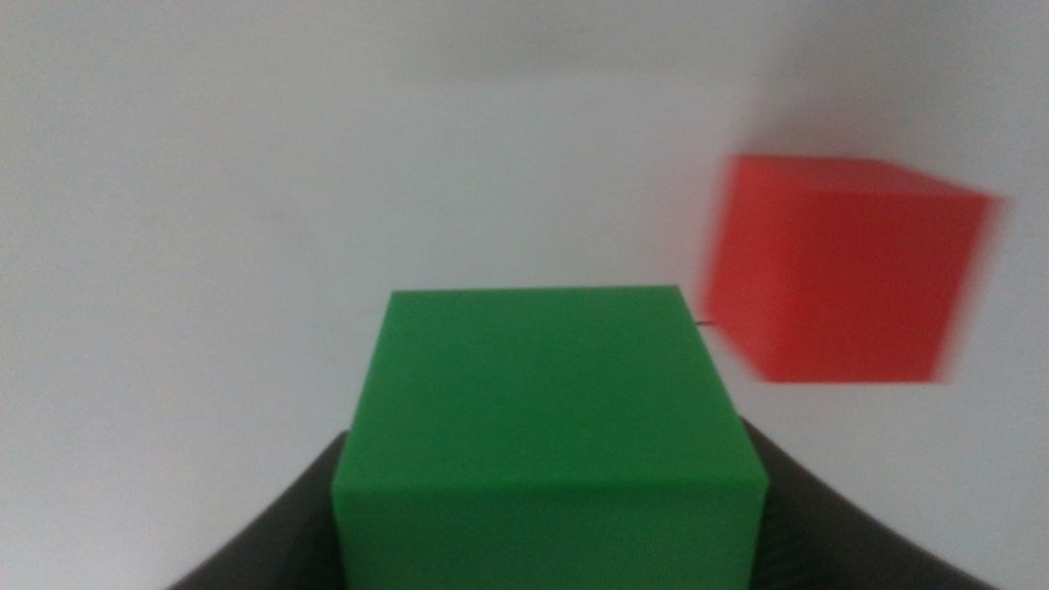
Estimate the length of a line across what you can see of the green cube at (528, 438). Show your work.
Real span ≈ 5.5 cm
Edge pixels: (348, 438), (748, 438)
Span in the image = 748 − 348 = 400 px
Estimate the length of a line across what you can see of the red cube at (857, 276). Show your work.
Real span ≈ 6.5 cm
Edge pixels: (712, 250), (960, 296)
Span in the image = √((960 − 712)² + (296 − 250)²) = 252 px
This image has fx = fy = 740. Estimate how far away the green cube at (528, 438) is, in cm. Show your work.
Distance from the camera = focal length × real span ÷ span in the image = 740 × 5.5 ÷ 400 = 10.2 cm
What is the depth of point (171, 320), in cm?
20.8
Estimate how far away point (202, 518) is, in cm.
23.0
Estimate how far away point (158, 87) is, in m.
0.19
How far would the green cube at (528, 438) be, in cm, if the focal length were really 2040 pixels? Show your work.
Distance from the camera = focal length × real span ÷ span in the image = 2040 × 5.5 ÷ 400 = 28.1 cm
